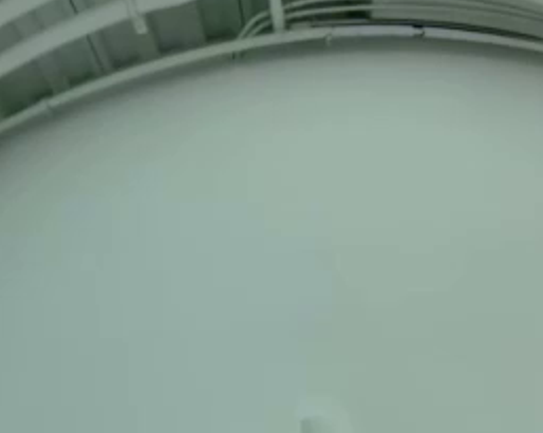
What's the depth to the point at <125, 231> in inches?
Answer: approx. 29.5 inches
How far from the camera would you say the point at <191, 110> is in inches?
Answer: approx. 44.0 inches
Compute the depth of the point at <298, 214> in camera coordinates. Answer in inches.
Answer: approx. 31.3 inches
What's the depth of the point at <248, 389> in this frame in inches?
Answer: approx. 19.9 inches
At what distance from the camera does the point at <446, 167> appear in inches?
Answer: approx. 37.3 inches
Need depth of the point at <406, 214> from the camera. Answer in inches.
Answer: approx. 32.0 inches
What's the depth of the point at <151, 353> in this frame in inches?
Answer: approx. 21.2 inches
